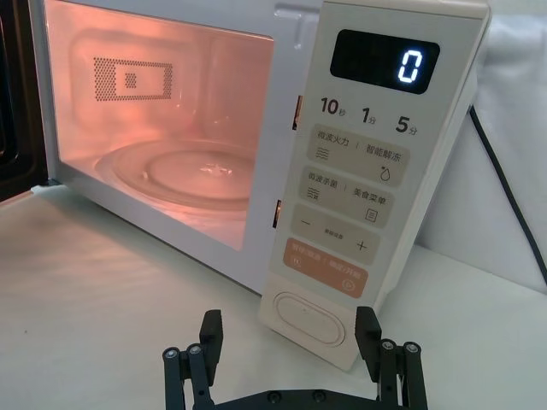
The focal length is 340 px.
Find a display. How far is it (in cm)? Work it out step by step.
Position in the image: (385, 62)
Edge pixels: (334, 50), (434, 70)
Size in pixels = √((434 − 334)² + (70 − 50)²) = 102 px
True size ≈ 5.3 cm
Depth = focal length × true size ÷ size in pixels = 340 × 5.3 ÷ 102 = 17.7 cm
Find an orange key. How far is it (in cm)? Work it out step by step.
Position in the image: (325, 264)
Edge pixels: (284, 250), (364, 285)
Size in pixels = √((364 − 284)² + (285 − 250)²) = 87 px
True size ≈ 5.9 cm
Depth = focal length × true size ÷ size in pixels = 340 × 5.9 ÷ 87 = 23.1 cm
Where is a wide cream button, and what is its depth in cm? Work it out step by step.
Position in the image: (309, 319)
Edge pixels: (274, 299), (344, 338)
Size in pixels = √((344 − 274)² + (338 − 299)²) = 80 px
True size ≈ 5.8 cm
Depth = focal length × true size ÷ size in pixels = 340 × 5.8 ÷ 80 = 24.6 cm
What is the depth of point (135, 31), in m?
0.45
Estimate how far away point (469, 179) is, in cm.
43.9
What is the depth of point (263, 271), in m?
0.26
